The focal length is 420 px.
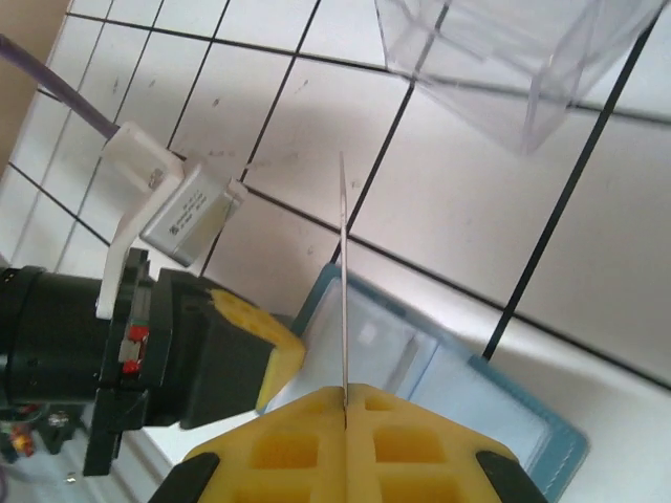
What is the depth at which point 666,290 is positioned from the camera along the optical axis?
16.2 centimetres

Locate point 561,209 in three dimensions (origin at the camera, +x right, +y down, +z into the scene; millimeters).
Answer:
(103, -21, 187)

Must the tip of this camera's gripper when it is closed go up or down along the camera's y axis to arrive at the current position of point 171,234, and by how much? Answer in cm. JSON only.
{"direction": "up", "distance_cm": 4.3}

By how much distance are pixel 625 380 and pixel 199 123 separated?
0.324 m

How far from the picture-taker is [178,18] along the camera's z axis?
14.77 inches

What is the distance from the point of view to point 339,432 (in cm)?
6.9

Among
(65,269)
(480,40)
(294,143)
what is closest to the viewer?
(480,40)

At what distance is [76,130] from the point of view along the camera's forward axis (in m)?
0.445

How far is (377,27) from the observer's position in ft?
0.843

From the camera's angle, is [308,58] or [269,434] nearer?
[269,434]

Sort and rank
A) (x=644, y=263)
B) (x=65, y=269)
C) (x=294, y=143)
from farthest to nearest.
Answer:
(x=65, y=269), (x=294, y=143), (x=644, y=263)

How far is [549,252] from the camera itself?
0.611ft

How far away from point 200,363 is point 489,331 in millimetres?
134

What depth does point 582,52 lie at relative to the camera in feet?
0.574

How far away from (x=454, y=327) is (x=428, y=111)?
118 millimetres

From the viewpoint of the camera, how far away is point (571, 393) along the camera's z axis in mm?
173

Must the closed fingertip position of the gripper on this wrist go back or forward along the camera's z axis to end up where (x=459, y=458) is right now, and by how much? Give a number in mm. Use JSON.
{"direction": "back", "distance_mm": 32}

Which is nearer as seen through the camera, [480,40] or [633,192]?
[633,192]

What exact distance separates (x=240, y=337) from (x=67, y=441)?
0.279m

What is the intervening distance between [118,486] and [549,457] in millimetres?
301

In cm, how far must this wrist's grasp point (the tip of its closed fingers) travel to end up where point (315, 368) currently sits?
14.6

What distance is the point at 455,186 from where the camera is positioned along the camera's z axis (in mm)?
214

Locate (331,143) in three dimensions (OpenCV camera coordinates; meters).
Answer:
(-0.002, -0.071, 0.261)

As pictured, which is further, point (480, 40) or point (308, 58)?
point (308, 58)

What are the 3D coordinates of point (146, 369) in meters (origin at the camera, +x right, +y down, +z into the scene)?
(-0.072, 0.043, 0.156)

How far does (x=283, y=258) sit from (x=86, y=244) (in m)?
0.246

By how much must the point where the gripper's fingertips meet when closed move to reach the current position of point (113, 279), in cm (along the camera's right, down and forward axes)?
(-9.0, -2.5, 7.0)
